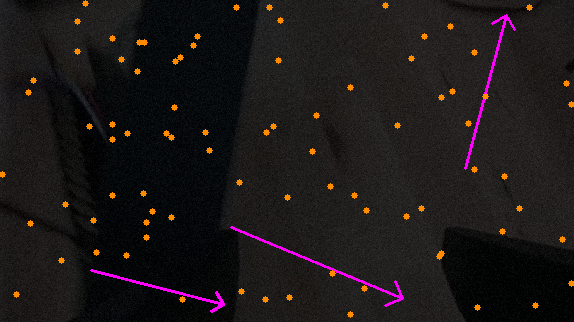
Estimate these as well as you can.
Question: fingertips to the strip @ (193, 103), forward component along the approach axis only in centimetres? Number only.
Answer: 1.1

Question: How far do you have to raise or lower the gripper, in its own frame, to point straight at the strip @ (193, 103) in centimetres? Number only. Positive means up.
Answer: +3.4

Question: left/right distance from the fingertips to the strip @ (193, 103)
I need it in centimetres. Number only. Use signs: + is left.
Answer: +3.7

